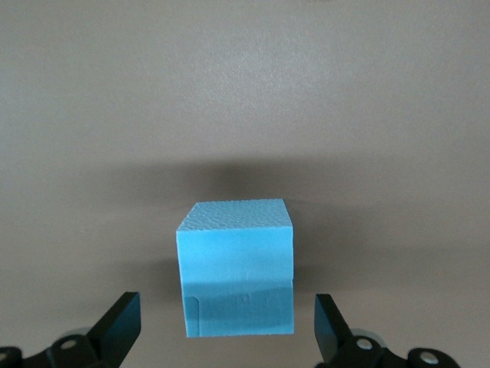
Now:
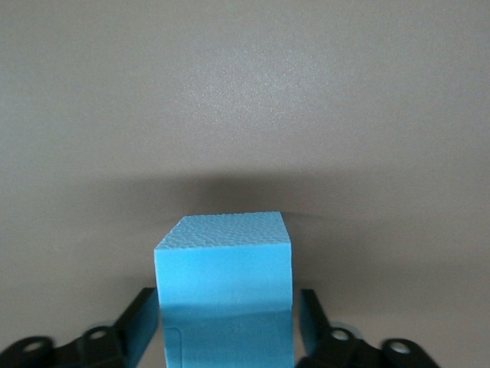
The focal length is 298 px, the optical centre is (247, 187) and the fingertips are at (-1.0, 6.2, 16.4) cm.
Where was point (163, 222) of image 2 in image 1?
[178, 207]
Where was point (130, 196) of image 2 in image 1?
[147, 183]
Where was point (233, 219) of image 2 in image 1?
[241, 205]
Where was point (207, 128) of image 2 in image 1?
[217, 123]
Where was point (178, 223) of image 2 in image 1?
[192, 208]
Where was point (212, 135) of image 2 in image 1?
[222, 129]
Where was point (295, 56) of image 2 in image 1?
[298, 58]
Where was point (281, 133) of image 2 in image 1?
[284, 128]
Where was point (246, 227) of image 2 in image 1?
[253, 212]
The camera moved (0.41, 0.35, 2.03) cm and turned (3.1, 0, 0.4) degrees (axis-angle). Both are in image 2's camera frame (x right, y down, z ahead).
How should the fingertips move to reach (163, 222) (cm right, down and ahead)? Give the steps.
Same point in image 1: (178, 207)
Lens distortion: small
With the camera's turn undone = (178, 207) rotated by (-3.1, 0, -0.4) degrees = (178, 224)
Parallax in x = 178 − 163 = 15 px
Pixels from centre = 178 − 247 = -69 px
Depth = (focal length × move right − pixels from centre × move ahead) / parallax = (298 × 0.41 − (-69) × 2.03) / 15 = (122.18 − (-140.07)) / 15 = 262.25 / 15 = 17.5 cm
Right of the camera = (x − centre x) × depth / focal length = (163 − 247) × 17.5 / 298 = -4.9 cm
Down from the camera = (y − centre y) × depth / focal length = (222 − 187) × 17.5 / 298 = 2.1 cm
Offset = (right, down, depth) − fingertips = (-4.9, 2.1, 17.5) − (-1.0, 6.2, 16.4) = (-3.9, -4.1, 1.1) cm
Would closing now pinch that exact spot? no
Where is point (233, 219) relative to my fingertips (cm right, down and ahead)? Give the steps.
Same point in image 1: (241, 205)
Lens distortion: small
With the camera's turn undone = (241, 205) rotated by (-3.1, 0, -0.4) degrees = (241, 221)
Parallax in x = 241 − 233 = 8 px, too small to triangulate
Estimated depth ≈ 16.6 cm
Right of the camera = (x − centre x) × depth / focal length = (233 − 247) × 16.6 / 298 = -0.8 cm
Down from the camera = (y − centre y) × depth / focal length = (219 − 187) × 16.6 / 298 = 1.8 cm
Offset = (right, down, depth) − fingertips = (-0.8, 1.8, 16.6) − (-1.0, 6.2, 16.4) = (0.2, -4.4, 0.2) cm
Would closing now pinch that exact spot? no
